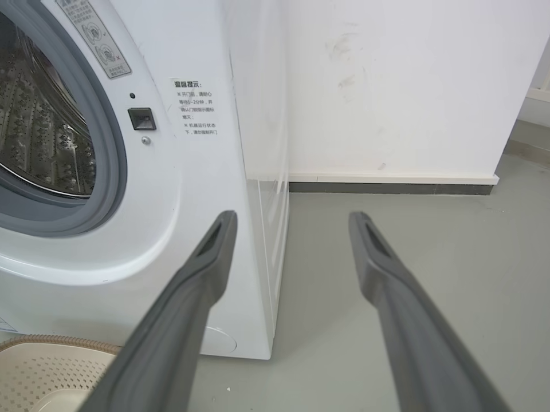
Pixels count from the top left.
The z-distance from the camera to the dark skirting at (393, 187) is 0.947 metres.
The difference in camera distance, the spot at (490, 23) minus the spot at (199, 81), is 0.399 metres.
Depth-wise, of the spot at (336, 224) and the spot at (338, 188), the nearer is the spot at (336, 224).
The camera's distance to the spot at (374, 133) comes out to 0.848 metres.
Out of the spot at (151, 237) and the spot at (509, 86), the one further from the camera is the spot at (509, 86).
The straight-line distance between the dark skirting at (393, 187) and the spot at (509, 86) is 0.418 metres.
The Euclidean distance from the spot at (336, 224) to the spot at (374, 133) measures 0.305 metres.
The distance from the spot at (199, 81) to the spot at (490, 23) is 0.783 metres.
